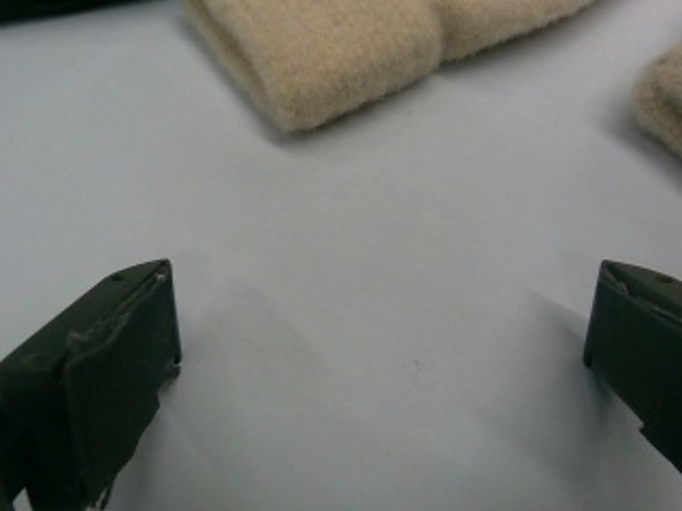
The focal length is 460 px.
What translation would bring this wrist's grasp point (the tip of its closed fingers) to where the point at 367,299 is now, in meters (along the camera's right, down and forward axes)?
(-0.003, 0.003, -0.007)

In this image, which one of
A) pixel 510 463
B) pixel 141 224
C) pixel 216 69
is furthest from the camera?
pixel 216 69

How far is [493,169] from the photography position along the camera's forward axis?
0.403 ft

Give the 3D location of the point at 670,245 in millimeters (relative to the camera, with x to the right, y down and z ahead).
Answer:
(81, -2, 113)

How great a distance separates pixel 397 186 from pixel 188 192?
5.4 centimetres

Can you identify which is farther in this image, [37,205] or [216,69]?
[216,69]

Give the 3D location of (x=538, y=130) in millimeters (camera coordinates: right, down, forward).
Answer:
(55, -35, 129)

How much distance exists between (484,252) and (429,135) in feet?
0.124

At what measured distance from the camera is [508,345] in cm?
10.1

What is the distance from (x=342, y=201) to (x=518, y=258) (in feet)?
0.149

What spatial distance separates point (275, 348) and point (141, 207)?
0.051 meters

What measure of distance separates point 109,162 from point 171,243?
0.032 m

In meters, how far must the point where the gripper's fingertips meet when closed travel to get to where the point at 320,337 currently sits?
0.021

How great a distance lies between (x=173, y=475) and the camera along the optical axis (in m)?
0.088

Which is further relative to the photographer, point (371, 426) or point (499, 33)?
point (499, 33)

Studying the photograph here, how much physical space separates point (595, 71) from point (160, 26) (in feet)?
0.451

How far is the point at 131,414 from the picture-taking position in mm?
70

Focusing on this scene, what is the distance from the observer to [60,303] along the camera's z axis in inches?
4.11

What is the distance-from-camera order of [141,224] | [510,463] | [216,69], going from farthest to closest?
[216,69] > [141,224] > [510,463]

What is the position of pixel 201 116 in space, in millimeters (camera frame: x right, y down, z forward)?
(-39, -40, 131)

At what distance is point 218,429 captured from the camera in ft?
0.303

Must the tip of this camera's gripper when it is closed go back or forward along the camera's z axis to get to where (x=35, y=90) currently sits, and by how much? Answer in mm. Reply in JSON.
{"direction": "forward", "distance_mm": 23}

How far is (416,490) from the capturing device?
3.45 inches

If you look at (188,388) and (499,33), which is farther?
(499,33)

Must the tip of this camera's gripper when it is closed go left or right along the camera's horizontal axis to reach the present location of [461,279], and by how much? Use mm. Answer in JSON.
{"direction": "right", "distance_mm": 19}

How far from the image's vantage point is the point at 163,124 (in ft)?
0.424

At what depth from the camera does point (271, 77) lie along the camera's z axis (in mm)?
116
